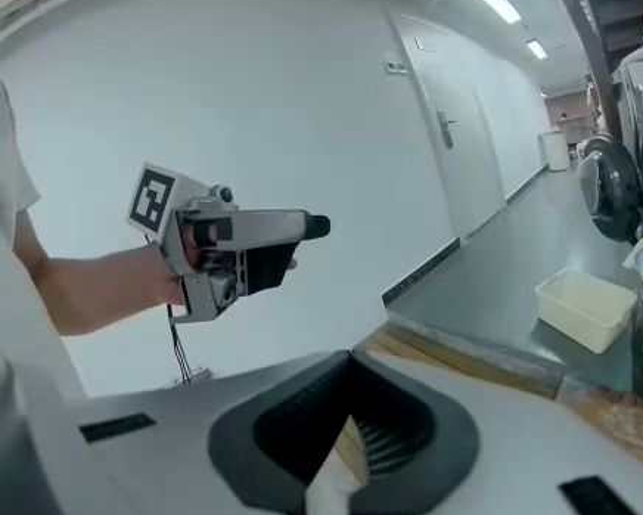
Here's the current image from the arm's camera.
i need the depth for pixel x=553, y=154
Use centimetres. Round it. 263
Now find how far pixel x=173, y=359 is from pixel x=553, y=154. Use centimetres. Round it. 585
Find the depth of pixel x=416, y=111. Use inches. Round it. 53
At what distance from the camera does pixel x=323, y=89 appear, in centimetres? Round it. 106
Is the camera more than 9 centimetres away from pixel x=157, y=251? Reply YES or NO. YES.
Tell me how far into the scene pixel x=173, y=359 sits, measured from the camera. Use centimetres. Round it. 89
